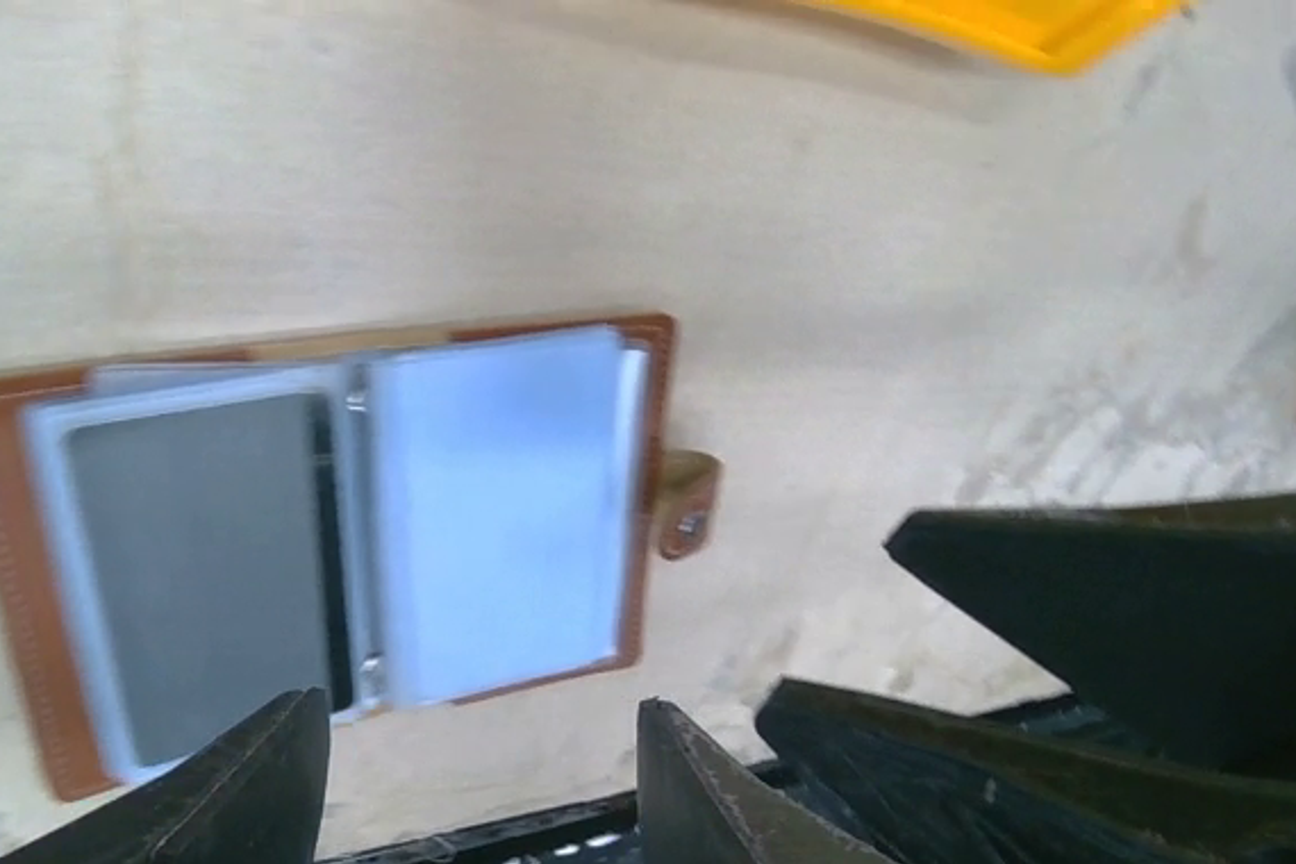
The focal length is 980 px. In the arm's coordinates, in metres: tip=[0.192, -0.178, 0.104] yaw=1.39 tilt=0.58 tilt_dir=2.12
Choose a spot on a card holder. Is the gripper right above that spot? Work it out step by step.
Card holder: at (351, 512)
Spot straight below the gripper: (322, 503)
Gap right in the picture ~ 0.007 m
Gap up in the picture ~ -0.004 m
Picture right, in the arm's axes = (cos(yaw), sin(yaw)) = (cos(1.39), sin(1.39)) = (0.180, 0.984)
Picture up, in the arm's axes = (-sin(yaw), cos(yaw)) = (-0.984, 0.180)
Move = gap right * picture right + gap up * picture up = 0.007 * (0.180, 0.984) + (-0.004) * (-0.984, 0.180) = (0.005, 0.006) m
New position = tip + move = (0.192, -0.178) + (0.005, 0.006) = (0.197, -0.172) m
Distance to move = sqrt(0.005**2 + 0.006**2) = 0.008 m
Lined up (within 0.02 m)? 0.008 < 0.02, so yes
